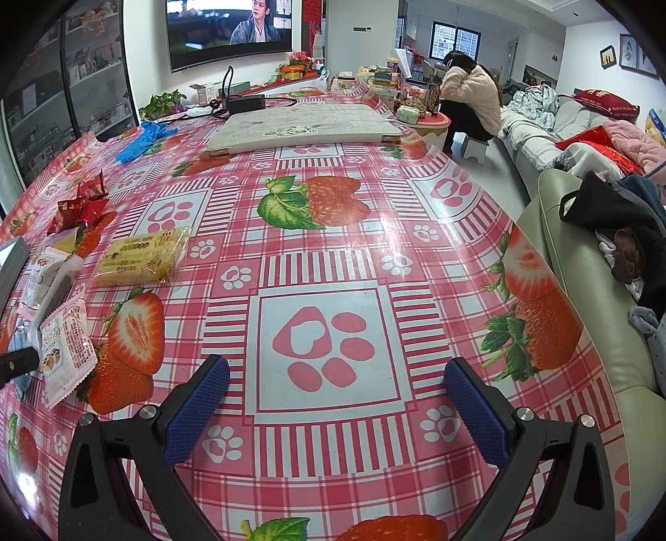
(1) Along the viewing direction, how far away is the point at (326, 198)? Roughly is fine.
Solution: About 19 centimetres.
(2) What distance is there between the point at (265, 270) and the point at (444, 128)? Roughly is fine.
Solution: About 138 centimetres.
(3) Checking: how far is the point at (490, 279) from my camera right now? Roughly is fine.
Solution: About 13 centimetres.
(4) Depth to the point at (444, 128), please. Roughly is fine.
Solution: About 108 centimetres.
